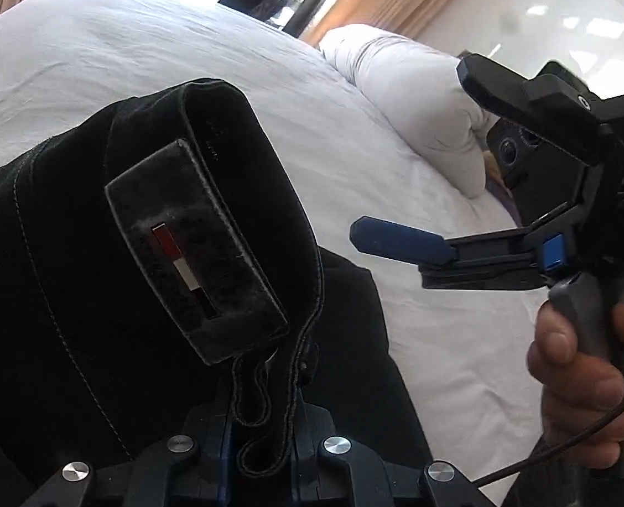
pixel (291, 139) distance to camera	52.1 centimeters.
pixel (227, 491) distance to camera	6.0 centimeters.
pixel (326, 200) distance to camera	45.3 centimeters.
